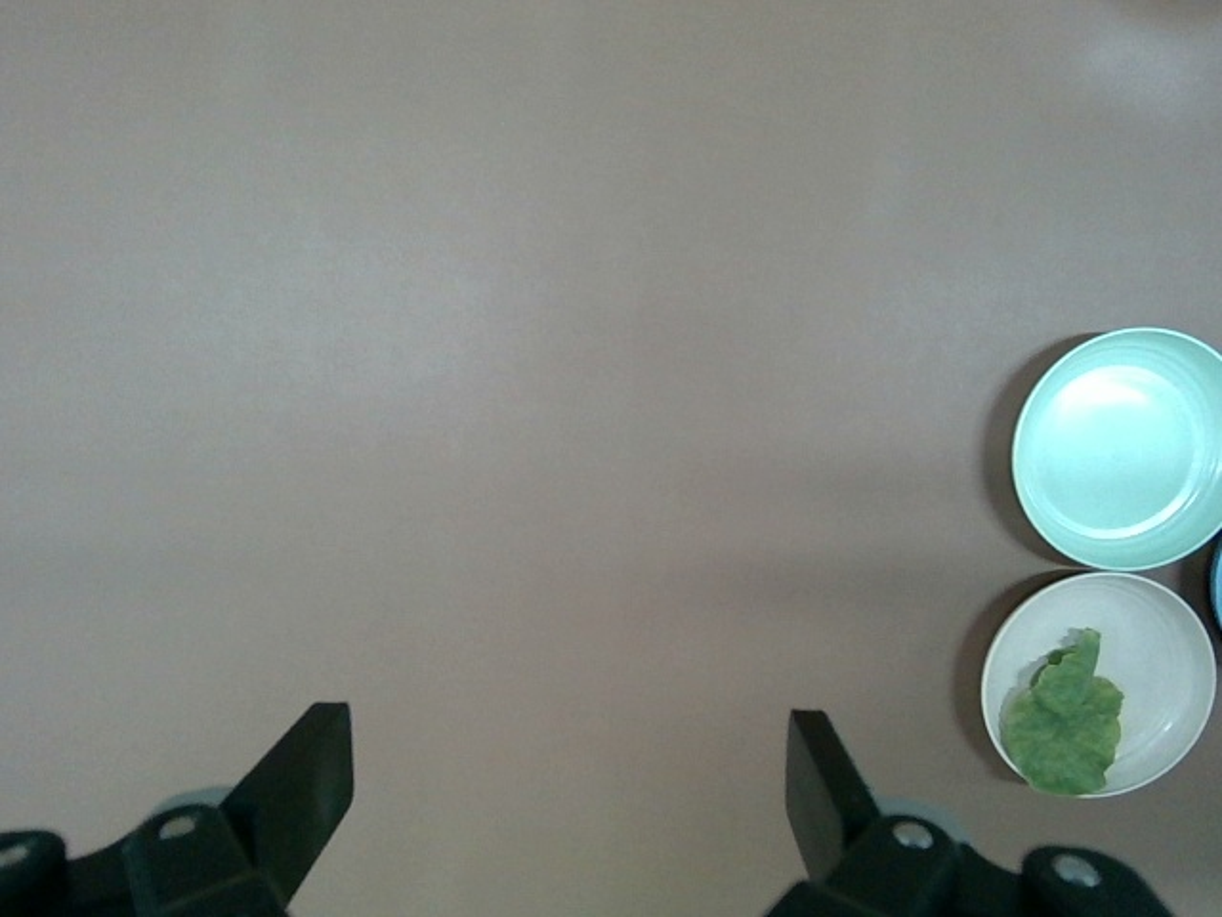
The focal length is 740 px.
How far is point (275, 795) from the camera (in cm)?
12.1
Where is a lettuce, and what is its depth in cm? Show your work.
Location: (1064, 721)
Opposite edges: (1054, 794), (1069, 632)
Span in the image = sqrt((1069 - 1054)**2 + (794 - 632)**2) = 163 px
Physical span ~ 13.7 cm
Distance from the camera = focal length * physical span / span in the image = 740 * 13.7 / 163 = 62.2 cm
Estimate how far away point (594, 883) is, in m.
0.657
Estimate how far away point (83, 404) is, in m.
0.608
